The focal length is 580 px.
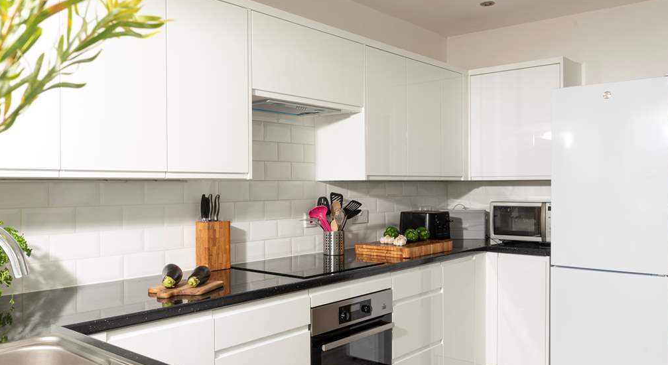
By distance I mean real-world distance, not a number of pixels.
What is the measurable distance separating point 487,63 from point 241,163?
270 cm

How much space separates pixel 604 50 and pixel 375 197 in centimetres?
191

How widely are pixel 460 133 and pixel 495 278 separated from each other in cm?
108

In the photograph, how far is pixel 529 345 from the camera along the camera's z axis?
3.76 m

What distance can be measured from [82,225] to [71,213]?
0.07 m

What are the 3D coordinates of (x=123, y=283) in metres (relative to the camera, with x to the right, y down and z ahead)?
(-0.90, 0.43, 2.47)

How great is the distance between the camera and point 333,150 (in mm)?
3479

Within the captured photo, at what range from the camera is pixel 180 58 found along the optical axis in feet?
7.73

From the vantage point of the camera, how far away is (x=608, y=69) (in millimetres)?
4130

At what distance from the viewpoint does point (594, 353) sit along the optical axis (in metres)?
3.41

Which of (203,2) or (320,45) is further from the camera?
(320,45)

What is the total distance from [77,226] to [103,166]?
0.42 meters

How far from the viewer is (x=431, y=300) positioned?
3.38m

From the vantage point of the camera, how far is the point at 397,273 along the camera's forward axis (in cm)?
309

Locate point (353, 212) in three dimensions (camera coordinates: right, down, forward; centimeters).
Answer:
(12, 17, 345)

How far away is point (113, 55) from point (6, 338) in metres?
1.07

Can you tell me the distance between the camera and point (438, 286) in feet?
11.3

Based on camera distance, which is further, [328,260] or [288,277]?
[328,260]

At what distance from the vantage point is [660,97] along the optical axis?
3.24 m

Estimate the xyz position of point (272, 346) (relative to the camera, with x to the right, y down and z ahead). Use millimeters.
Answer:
(-251, 666, 2362)

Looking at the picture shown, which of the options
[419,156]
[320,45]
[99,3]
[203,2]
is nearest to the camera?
[99,3]

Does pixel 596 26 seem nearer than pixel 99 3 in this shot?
No

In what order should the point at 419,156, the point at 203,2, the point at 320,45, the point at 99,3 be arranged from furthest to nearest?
the point at 419,156, the point at 320,45, the point at 203,2, the point at 99,3
